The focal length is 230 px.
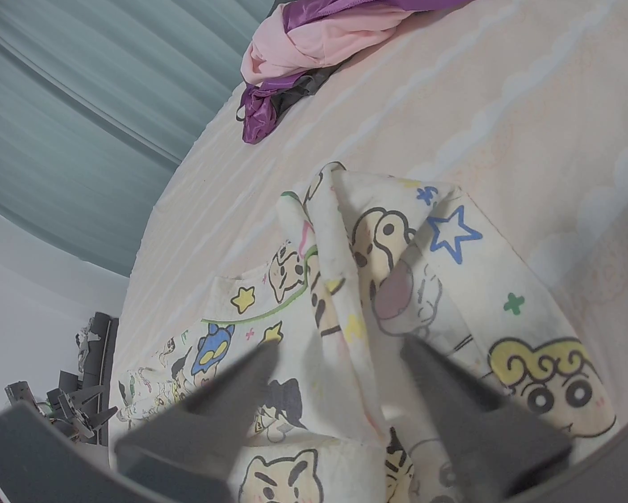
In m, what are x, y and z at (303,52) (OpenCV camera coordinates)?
(-0.018, -0.230, 0.213)

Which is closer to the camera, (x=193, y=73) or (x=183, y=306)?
(x=183, y=306)

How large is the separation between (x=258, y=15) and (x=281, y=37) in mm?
1271

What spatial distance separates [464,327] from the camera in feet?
0.26

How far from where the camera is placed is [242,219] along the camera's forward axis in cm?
24.8

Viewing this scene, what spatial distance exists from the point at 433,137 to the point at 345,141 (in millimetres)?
76

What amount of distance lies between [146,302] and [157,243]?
22.5cm

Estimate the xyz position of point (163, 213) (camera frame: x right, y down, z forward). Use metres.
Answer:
(-0.588, -0.131, 0.809)

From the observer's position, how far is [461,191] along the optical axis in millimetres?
96

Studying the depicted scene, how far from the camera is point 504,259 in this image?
2.96 inches

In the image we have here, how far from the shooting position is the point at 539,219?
67mm

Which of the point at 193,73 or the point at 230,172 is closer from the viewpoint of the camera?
the point at 230,172

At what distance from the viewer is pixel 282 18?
21.4 centimetres

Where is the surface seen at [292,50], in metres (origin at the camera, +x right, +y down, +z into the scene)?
(-0.031, -0.234, 0.213)

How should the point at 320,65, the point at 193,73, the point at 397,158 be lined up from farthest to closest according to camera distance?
the point at 193,73, the point at 320,65, the point at 397,158

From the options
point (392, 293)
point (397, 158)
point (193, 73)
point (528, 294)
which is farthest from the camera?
point (193, 73)

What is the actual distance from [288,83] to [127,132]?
5.311 ft

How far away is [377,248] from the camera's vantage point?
97 millimetres

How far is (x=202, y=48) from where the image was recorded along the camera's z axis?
95.0 centimetres

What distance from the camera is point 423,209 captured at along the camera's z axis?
3.58 inches

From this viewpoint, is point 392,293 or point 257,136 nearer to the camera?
point 392,293

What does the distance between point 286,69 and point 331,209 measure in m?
0.25

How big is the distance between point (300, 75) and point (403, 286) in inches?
11.02
